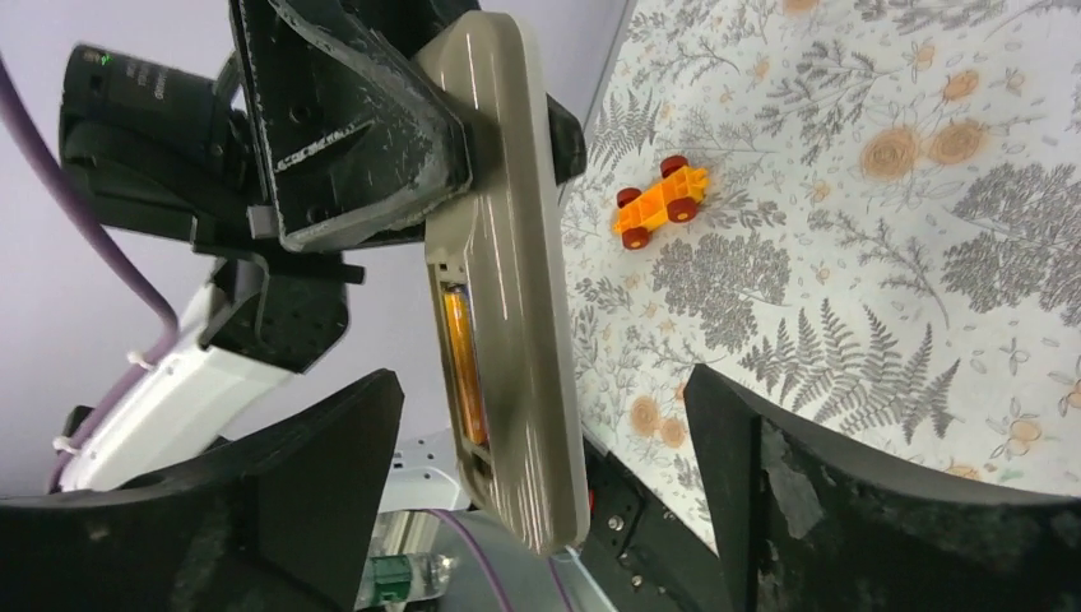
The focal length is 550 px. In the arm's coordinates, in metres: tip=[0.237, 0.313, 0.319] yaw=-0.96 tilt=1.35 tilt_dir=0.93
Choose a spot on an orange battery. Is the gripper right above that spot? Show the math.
Orange battery: at (455, 298)
Where the gripper would land: (542, 379)
Gap right in the image ≈ 0.000 m
Gap up in the image ≈ 0.018 m
Image right, in the arm's axes = (cos(yaw), sin(yaw)) = (cos(-0.96), sin(-0.96)) = (0.574, -0.819)
Image up, in the arm's axes = (-sin(yaw), cos(yaw)) = (0.819, 0.574)
Move = gap right × image right + gap up × image up = 0.000 × (0.574, -0.819) + 0.018 × (0.819, 0.574) = (0.015, 0.010) m
New position = tip + move = (0.237, 0.313) + (0.015, 0.010) = (0.252, 0.323) m
Length of the move = √(0.015² + 0.010²) = 0.018 m
Lined up (within 0.02 m)? 0.018 < 0.02, so yes
